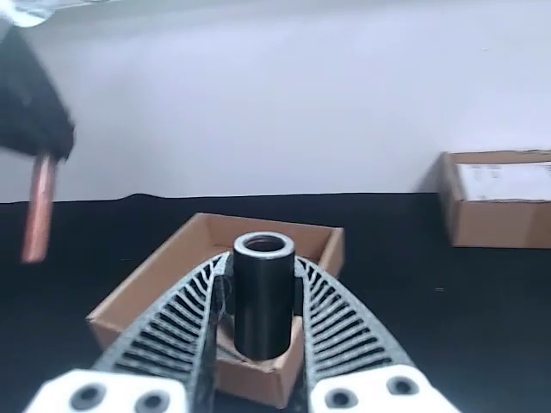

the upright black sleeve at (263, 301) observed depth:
12.0 cm
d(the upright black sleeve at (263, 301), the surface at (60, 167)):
52.0 cm
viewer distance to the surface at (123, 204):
54.1 cm
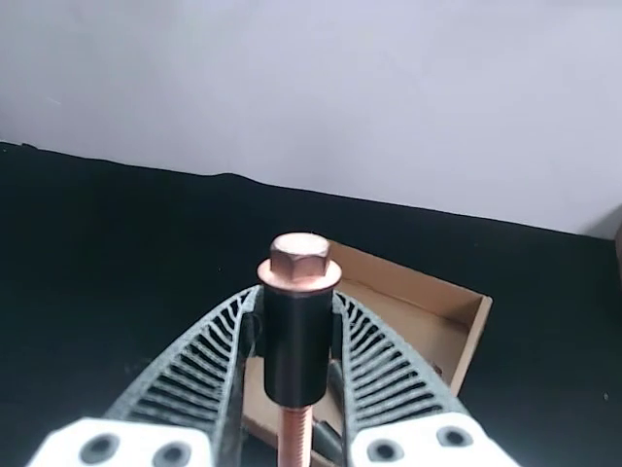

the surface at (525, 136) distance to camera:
36.4 cm
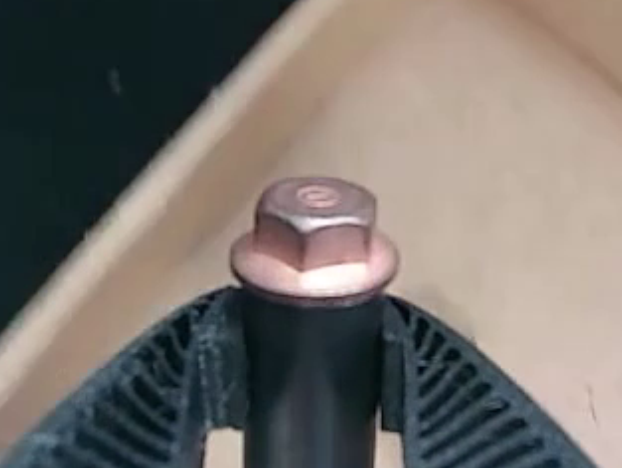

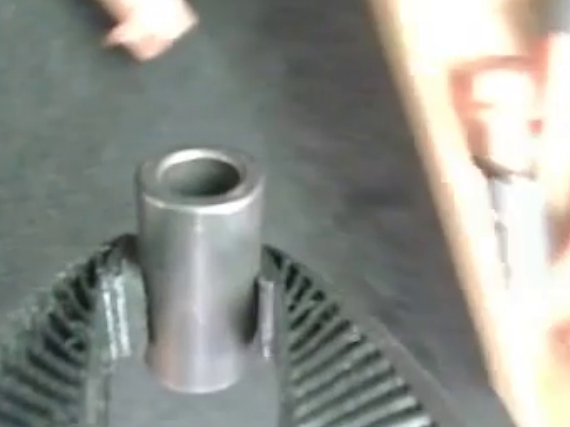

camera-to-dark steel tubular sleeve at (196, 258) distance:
11.9 cm
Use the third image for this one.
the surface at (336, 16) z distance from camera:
17.5 cm
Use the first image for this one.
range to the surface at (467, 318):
30.1 cm
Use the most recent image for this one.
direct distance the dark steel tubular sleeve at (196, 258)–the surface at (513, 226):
9.2 cm
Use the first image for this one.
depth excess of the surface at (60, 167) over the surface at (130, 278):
22.1 cm
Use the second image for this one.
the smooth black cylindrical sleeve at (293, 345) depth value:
12.2 cm
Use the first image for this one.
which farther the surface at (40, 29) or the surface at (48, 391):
The surface at (40, 29)
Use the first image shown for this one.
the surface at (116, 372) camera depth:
8.1 cm
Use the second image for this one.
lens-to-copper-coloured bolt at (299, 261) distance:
11.6 cm
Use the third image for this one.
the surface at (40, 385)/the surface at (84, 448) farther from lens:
The surface at (40, 385)
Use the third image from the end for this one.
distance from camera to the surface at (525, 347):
32.8 cm
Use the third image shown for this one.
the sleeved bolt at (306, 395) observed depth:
12.3 cm
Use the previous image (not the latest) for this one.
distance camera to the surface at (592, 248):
20.2 cm
